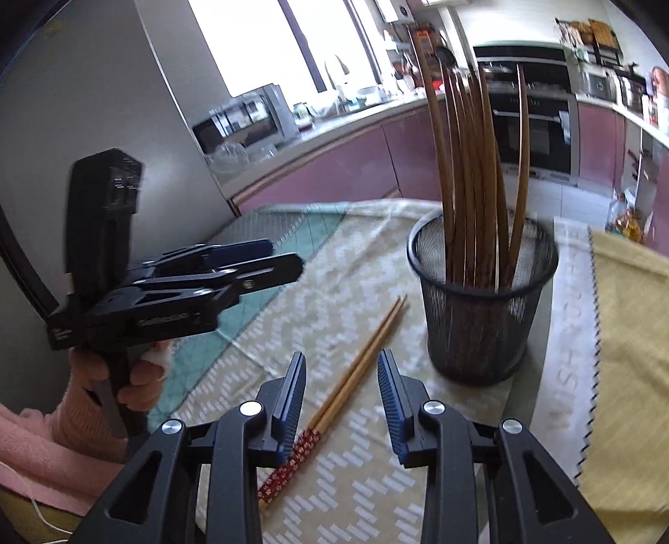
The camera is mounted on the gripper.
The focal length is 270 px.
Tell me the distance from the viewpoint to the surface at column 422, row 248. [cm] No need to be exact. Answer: Its depth is about 16 cm.
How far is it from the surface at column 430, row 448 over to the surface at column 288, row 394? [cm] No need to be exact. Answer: Around 5 cm, point to point.
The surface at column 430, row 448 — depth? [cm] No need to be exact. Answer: Close to 6 cm.
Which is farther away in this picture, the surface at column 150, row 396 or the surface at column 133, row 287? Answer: That would be the surface at column 150, row 396.
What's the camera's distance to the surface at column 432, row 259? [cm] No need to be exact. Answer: 17 cm.
